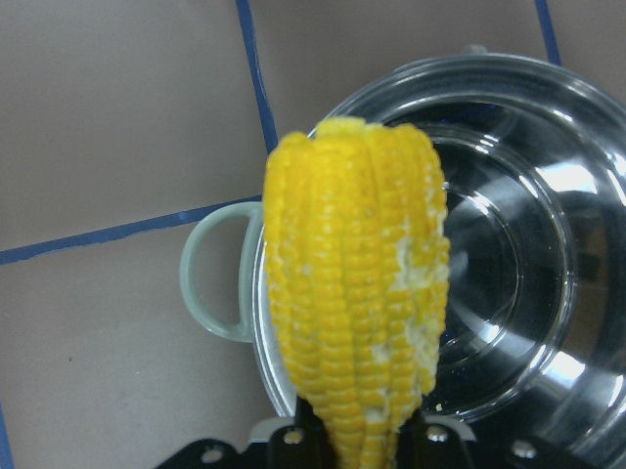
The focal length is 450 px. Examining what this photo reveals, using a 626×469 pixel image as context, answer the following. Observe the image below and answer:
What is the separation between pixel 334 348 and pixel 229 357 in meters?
0.27

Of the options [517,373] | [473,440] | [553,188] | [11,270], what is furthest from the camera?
[11,270]

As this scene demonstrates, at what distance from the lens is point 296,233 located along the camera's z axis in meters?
0.11

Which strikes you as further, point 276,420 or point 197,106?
point 197,106

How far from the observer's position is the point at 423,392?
119mm

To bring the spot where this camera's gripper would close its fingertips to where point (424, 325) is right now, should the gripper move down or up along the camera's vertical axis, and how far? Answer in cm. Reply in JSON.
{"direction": "up", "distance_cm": 3.5}

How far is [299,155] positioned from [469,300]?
0.866ft

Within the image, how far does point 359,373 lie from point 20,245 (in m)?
0.34

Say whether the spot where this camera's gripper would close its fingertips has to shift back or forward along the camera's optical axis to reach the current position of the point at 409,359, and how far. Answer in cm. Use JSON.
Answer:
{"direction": "back", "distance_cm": 4.8}

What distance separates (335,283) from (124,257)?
292 millimetres

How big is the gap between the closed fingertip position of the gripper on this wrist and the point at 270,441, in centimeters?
5.6

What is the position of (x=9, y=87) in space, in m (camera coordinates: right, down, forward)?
(-0.237, -0.115, 0.349)

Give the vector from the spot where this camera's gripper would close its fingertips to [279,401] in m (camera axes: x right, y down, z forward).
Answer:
(-0.030, 0.024, 0.063)

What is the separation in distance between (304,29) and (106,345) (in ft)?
0.96

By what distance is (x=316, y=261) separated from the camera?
10.4 centimetres

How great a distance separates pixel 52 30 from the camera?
0.35m

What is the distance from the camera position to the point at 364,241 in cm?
10.4

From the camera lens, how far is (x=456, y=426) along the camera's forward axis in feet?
0.37

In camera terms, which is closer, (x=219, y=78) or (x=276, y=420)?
(x=276, y=420)

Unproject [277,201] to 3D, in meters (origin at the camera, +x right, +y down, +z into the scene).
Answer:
(-0.009, -0.008, 0.109)

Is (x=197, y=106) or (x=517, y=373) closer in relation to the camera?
(x=517, y=373)

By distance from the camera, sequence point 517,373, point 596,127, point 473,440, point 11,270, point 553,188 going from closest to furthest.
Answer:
point 473,440, point 596,127, point 553,188, point 517,373, point 11,270

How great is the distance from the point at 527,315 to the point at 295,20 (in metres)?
0.29

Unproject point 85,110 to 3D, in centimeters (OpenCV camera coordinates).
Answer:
(-17.9, -9.8, 35.3)

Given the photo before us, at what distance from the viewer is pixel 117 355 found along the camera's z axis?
352 millimetres

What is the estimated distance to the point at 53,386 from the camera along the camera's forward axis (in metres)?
0.35

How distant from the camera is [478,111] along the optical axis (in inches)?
10.24
